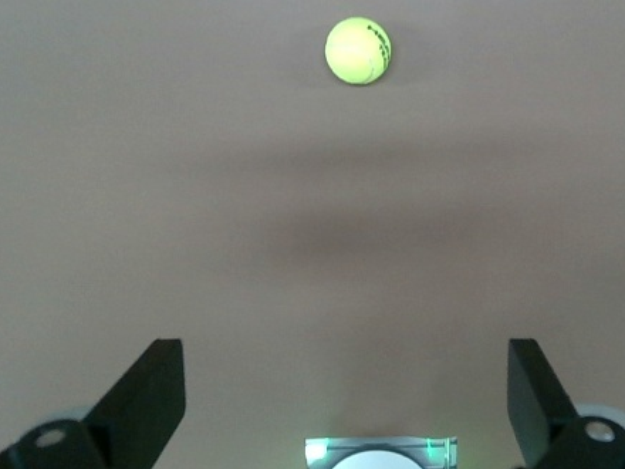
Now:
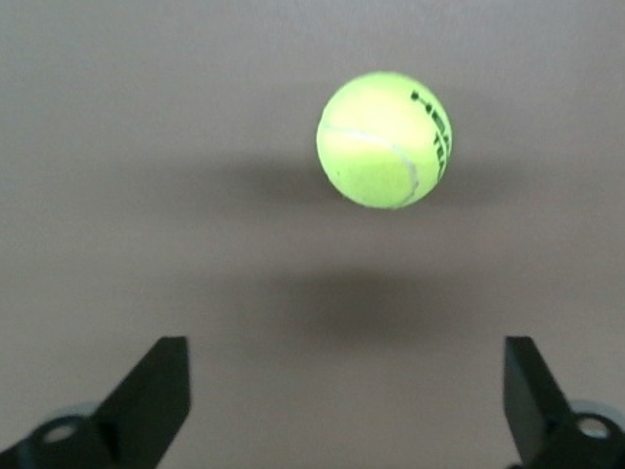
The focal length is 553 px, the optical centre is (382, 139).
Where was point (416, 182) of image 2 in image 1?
[373, 68]
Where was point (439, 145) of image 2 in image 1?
[382, 50]
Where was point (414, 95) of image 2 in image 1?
[368, 27]
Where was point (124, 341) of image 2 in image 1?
[236, 165]
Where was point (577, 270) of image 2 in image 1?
[466, 114]
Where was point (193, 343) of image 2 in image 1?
[271, 164]
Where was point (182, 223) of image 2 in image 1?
[261, 102]
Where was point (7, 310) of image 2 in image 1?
[177, 153]
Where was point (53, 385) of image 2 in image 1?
[202, 190]
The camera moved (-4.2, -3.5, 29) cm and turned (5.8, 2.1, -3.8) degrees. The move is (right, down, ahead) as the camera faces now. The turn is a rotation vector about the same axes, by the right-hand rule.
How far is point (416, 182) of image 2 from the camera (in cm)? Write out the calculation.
Match in image 1: (373, 68)
Lens distortion: small
Without the rotation = (373, 68) rotated by (-5.8, -2.1, 3.8) degrees = (356, 123)
Disparity in x = 356 - 416 = -60 px
Pixels from centre = 356 - 382 = -26 px
Depth = (focal length · move right - pixels from centre · move ahead) / disparity = (553 · (-4.2) - (-26) · 29) / (-60) = (-2322.6 - (-754)) / (-60) = -1568.6 / (-60) = 26.1 cm
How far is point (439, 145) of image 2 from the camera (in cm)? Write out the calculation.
Match in image 1: (382, 50)
Lens distortion: small
Without the rotation = (382, 50) rotated by (-5.8, -2.1, 3.8) degrees = (366, 106)
Disparity in x = 366 - 439 = -73 px
Pixels from centre = 366 - 382 = -16 px
Depth = (focal length · move right - pixels from centre · move ahead) / disparity = (553 · (-4.2) - (-16) · 29) / (-73) = (-2322.6 - (-464)) / (-73) = -1858.6 / (-73) = 25.5 cm
